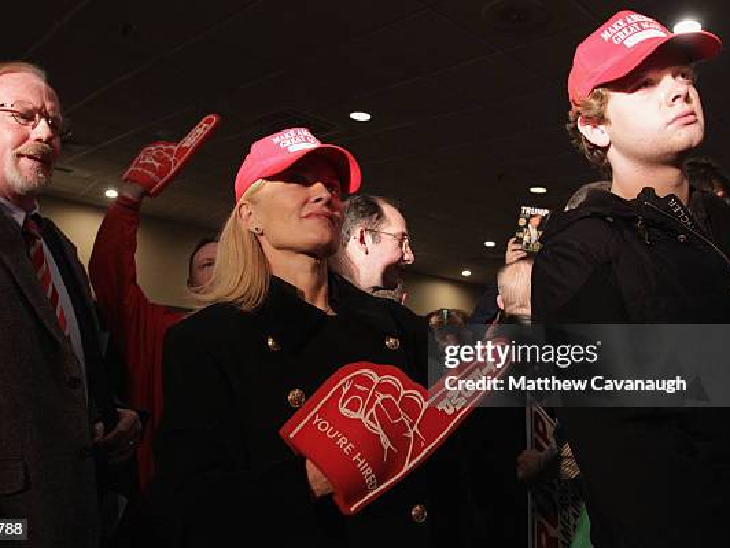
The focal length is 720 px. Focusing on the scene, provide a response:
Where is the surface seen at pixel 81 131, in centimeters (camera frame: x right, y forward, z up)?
(-267, 671, 135)

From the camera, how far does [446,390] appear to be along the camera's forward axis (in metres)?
1.36

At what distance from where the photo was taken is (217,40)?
15.7 feet

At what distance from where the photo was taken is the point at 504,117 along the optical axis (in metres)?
6.13

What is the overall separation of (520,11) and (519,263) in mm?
2564

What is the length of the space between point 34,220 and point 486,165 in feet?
20.7

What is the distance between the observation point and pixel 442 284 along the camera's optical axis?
1568 centimetres

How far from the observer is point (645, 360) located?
112 cm

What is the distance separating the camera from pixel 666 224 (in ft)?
3.94

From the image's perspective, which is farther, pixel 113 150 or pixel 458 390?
pixel 113 150

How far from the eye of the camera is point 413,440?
127 centimetres

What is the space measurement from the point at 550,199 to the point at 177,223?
17.7 ft

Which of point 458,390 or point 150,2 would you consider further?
point 150,2

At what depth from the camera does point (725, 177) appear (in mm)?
2741

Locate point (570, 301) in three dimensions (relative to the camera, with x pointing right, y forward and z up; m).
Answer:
(0.33, 1.17, -0.04)

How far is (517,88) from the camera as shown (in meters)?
5.50

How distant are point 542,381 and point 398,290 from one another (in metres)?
1.51

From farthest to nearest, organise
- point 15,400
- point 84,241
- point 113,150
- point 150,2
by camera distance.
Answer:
point 84,241, point 113,150, point 150,2, point 15,400

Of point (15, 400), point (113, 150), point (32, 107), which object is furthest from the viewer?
point (113, 150)

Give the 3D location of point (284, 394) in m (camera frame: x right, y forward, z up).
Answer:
(-0.15, 1.35, -0.23)

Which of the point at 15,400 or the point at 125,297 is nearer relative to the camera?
the point at 15,400

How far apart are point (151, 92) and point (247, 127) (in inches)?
37.8

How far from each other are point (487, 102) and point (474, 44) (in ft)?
3.47
